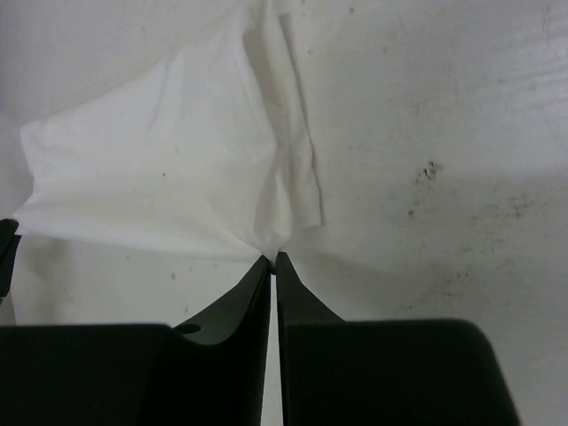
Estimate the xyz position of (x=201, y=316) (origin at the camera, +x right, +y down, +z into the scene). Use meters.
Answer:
(-0.020, 0.024, 0.085)

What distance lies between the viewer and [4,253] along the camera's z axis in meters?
0.343

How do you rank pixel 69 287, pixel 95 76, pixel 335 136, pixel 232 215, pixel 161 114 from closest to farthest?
pixel 335 136 < pixel 232 215 < pixel 161 114 < pixel 95 76 < pixel 69 287

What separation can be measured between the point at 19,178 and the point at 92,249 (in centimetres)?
23.5

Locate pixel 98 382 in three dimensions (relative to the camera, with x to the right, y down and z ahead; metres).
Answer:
(-0.017, 0.015, 0.031)

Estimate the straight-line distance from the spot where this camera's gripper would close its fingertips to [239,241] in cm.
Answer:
5.5

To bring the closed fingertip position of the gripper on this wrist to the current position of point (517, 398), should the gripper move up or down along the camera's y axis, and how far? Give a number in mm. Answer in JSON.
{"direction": "down", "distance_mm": 48}

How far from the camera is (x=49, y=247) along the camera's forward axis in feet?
1.449

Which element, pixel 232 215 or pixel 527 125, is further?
pixel 232 215

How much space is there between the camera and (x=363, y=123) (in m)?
0.151

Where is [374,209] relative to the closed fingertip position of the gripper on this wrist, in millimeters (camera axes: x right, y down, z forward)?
(44, -22, 4)

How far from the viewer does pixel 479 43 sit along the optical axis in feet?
0.391

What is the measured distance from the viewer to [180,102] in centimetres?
21.6

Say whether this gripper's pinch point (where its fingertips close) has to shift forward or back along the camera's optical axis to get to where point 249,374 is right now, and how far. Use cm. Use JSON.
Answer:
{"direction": "back", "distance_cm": 8.4}

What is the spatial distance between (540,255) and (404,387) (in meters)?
0.116

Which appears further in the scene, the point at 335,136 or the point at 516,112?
the point at 335,136

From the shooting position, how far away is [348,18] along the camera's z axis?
0.148m

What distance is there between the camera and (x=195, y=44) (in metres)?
0.203

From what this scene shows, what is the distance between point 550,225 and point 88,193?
316 millimetres

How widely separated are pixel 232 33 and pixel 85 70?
0.666 ft

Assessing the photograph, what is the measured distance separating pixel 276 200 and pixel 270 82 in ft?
0.193

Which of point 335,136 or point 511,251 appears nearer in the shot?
point 511,251

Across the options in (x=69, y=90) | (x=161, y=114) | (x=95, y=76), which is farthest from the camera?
(x=69, y=90)

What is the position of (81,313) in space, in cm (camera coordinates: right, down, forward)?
(-23.7, 11.3, 40.1)

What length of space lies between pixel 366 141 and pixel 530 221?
0.222 ft

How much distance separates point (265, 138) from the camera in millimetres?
177

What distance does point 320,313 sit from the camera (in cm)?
8.4
